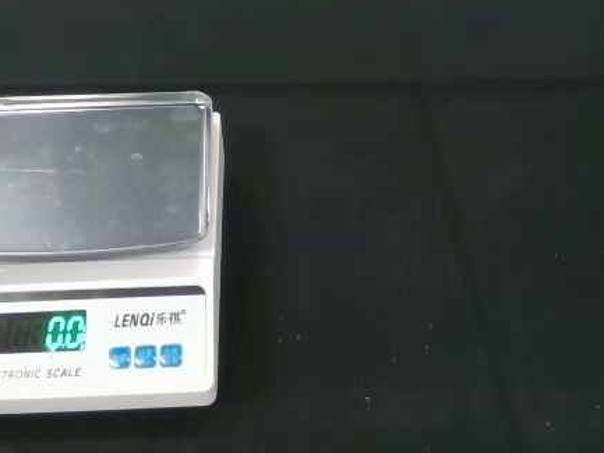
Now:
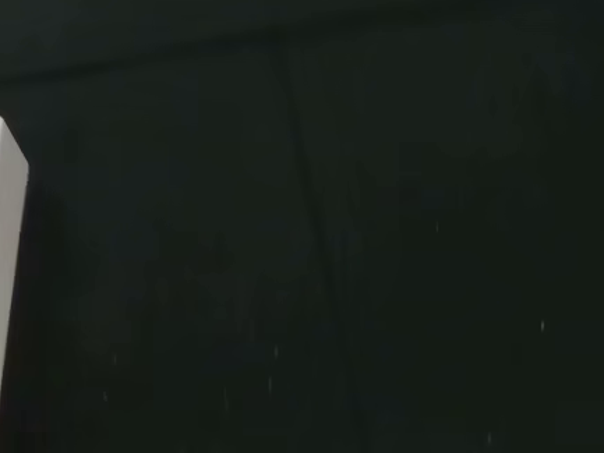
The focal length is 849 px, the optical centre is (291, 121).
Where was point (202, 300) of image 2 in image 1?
[370, 278]
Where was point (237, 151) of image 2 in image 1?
[392, 170]
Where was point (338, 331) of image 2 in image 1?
[480, 316]
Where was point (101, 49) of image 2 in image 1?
[273, 74]
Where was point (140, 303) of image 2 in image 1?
[320, 272]
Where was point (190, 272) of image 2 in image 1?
[359, 256]
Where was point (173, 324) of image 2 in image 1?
[348, 291]
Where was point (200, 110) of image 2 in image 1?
[359, 134]
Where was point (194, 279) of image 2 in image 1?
[362, 261]
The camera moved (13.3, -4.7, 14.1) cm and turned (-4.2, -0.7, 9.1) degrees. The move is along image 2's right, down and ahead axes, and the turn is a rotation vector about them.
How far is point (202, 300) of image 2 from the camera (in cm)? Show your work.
Same point in image 1: (370, 278)
Lens distortion: small
Without the rotation = (370, 278) rotated by (4.2, 0.7, -9.1) degrees = (398, 200)
Shift in x = 398 - 202 = 196 px
Pixels from centre = 398 - 291 = 107 px
Depth = (focal length * move right - pixels from centre * move ahead) / shift = (849 * 13.3 - 107 * 14.1) / 196 = (11291.7 - 1508.7) / 196 = 9783 / 196 = 49.9 cm
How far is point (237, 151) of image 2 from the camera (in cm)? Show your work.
Same point in image 1: (392, 170)
Lens distortion: small
Without the rotation = (392, 170) rotated by (4.2, 0.7, -9.1) degrees = (404, 91)
Shift in x = 404 - 237 = 167 px
Pixels from centre = 404 - 291 = 113 px
Depth = (focal length * move right - pixels from centre * move ahead) / shift = (849 * 13.3 - 113 * 14.1) / 167 = (11291.7 - 1593.3) / 167 = 9698.4 / 167 = 58.1 cm
